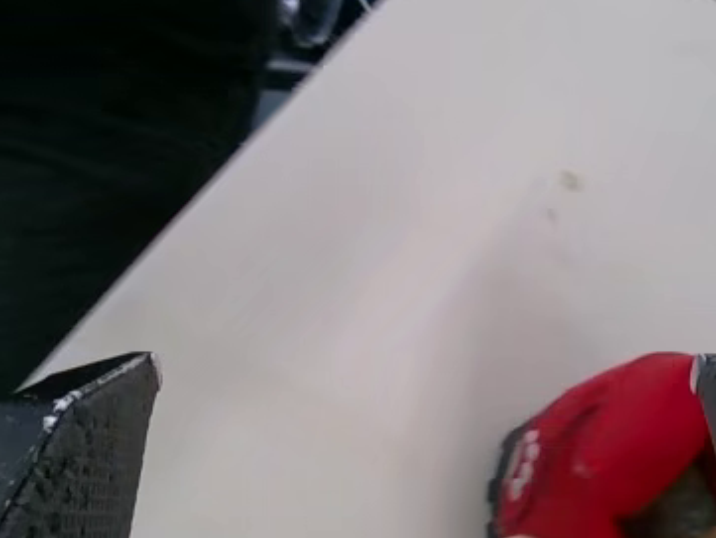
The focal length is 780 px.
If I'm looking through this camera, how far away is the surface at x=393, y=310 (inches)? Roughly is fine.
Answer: ~8 inches
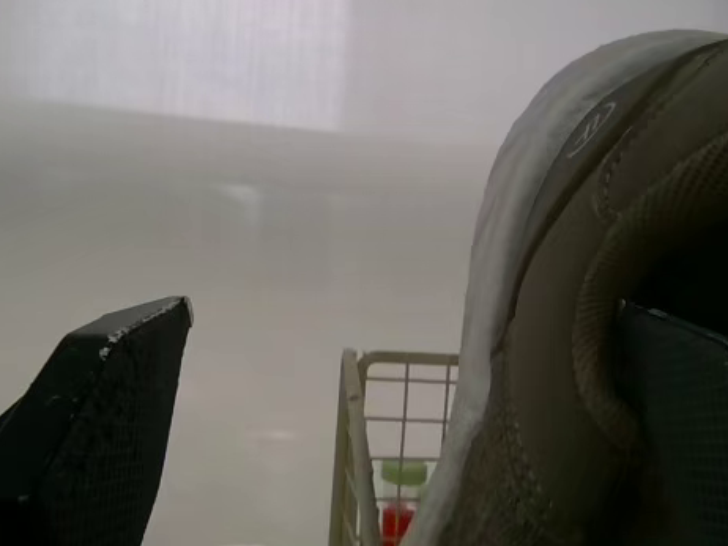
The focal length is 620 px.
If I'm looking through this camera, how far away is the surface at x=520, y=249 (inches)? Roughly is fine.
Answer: ~4 inches
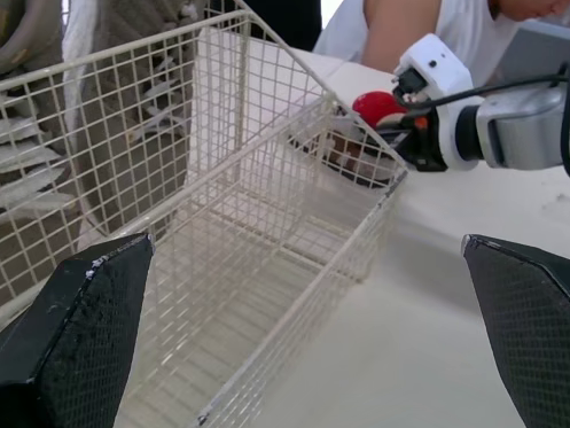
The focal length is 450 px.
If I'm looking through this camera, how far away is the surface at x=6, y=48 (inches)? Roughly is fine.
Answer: ~7 inches
